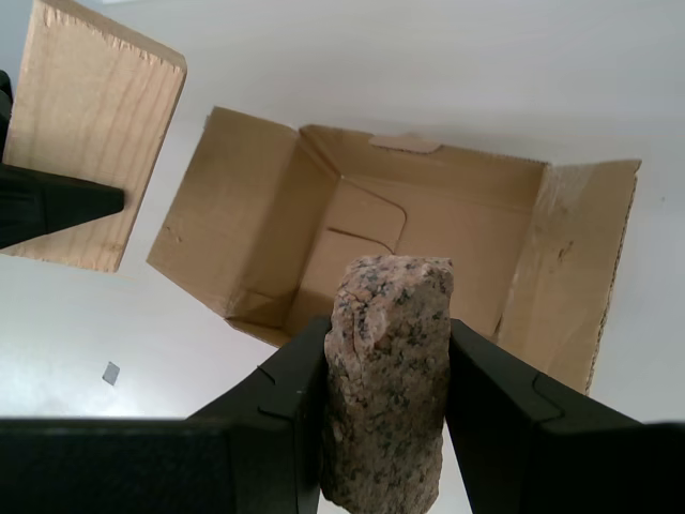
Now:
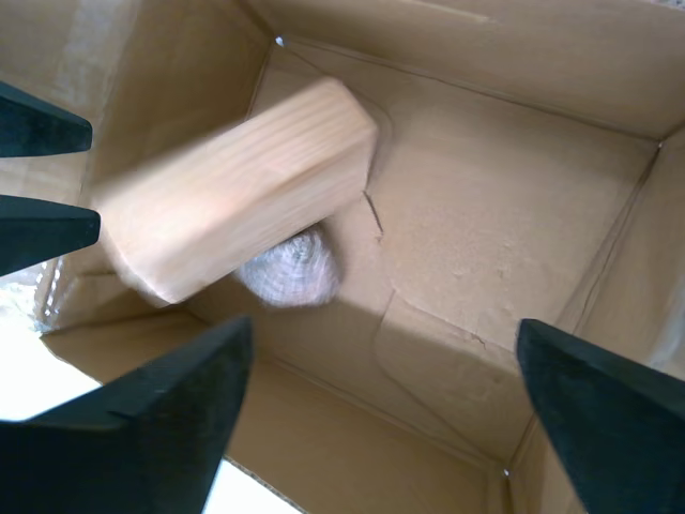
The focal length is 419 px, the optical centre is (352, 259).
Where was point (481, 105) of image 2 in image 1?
[451, 202]
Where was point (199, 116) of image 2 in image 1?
[303, 214]
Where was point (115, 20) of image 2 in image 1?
[277, 171]
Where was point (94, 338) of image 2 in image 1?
[247, 326]
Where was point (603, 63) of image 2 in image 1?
[492, 176]
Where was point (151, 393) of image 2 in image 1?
on the gripper
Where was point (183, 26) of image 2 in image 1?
[301, 172]
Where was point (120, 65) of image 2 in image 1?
[276, 189]
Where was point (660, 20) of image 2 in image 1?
[498, 160]
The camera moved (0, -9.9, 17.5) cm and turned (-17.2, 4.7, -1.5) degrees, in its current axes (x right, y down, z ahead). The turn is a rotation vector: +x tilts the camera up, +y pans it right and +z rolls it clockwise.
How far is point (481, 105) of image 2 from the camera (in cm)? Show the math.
Match in image 1: (451, 202)
Lens distortion: small
With the camera's turn undone = (451, 202) rotated by (17.2, -4.7, 1.5) degrees = (426, 69)
Parallax in x = 426 - 481 = -55 px
Pixels from centre = 426 - 352 = 74 px
Depth = (focal length * move right - pixels from centre * move ahead) / parallax = (419 * 0 - 74 * 17.5) / (-55) = (0 - 1295) / (-55) = -1295 / (-55) = 23.5 cm
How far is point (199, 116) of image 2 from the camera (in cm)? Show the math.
Match in image 1: (303, 214)
Lens distortion: small
With the camera's turn undone = (303, 214) rotated by (17.2, -4.7, 1.5) degrees = (265, 75)
Parallax in x = 265 - 199 = 66 px
Pixels from centre = 265 - 352 = -87 px
Depth = (focal length * move right - pixels from centre * move ahead) / parallax = (419 * 0 - (-87) * 17.5) / 66 = (0 - (-1522.5)) / 66 = 1522.5 / 66 = 23.1 cm
